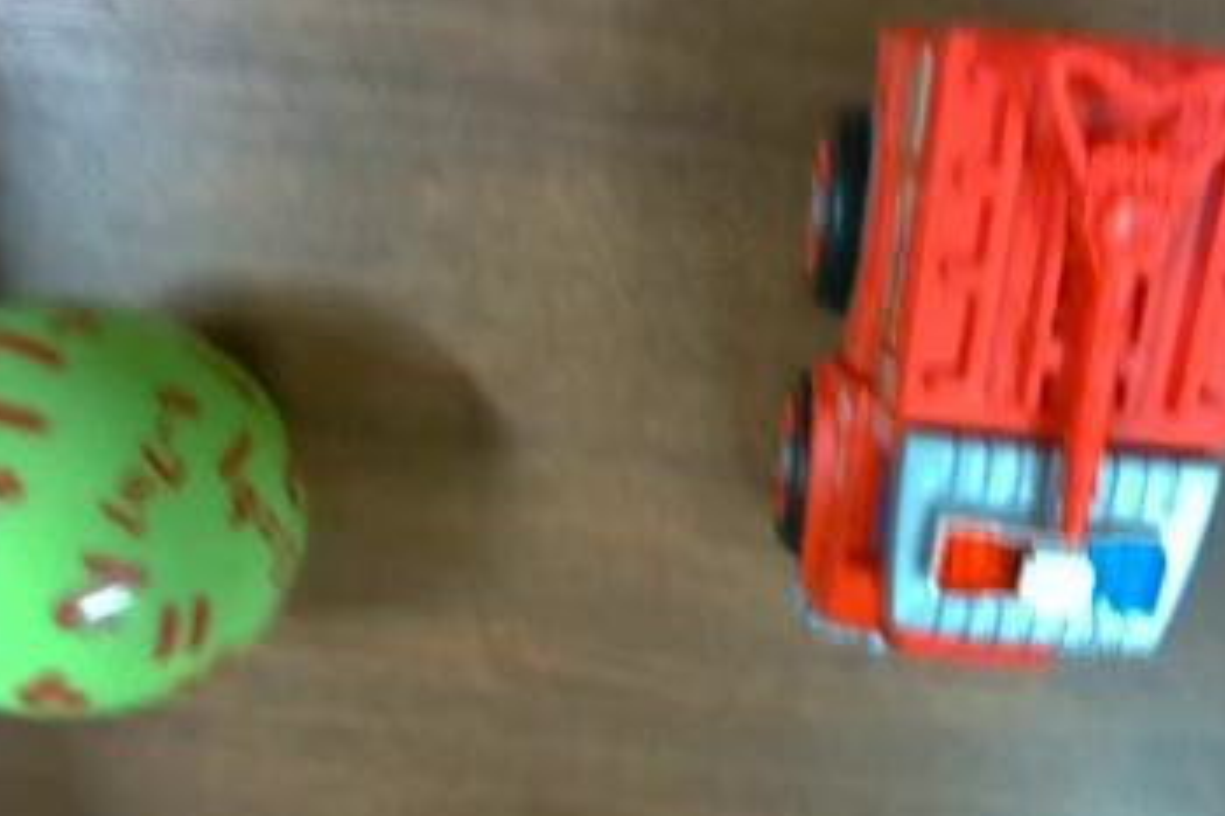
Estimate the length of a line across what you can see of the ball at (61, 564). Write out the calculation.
Actual size ≈ 6.0 cm
Opposite edges: (61, 306), (61, 716)
Apparent size = 716 − 306 = 410 px
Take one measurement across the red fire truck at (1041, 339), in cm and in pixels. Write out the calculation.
Actual size ≈ 7.9 cm
Opposite edges: (999, 661), (1081, 36)
Apparent size = √((1081 − 999)² + (661 − 36)²) = 630 px
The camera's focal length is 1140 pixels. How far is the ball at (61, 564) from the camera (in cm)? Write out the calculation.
Distance = focal length × actual size ÷ apparent size = 1140 × 6.0 ÷ 410 = 16.7 cm
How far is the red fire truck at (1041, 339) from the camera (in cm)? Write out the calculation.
Distance = focal length × actual size ÷ apparent size = 1140 × 7.9 ÷ 630 = 14.3 cm
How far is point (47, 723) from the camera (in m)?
0.232
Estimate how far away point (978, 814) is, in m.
0.239
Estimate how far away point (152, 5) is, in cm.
18.6
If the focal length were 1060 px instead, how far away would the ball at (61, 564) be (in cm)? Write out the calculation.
Distance = focal length × actual size ÷ apparent size = 1060 × 6.0 ÷ 410 = 15.5 cm
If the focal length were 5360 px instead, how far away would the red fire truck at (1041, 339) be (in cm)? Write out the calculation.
Distance = focal length × actual size ÷ apparent size = 5360 × 7.9 ÷ 630 = 67.2 cm
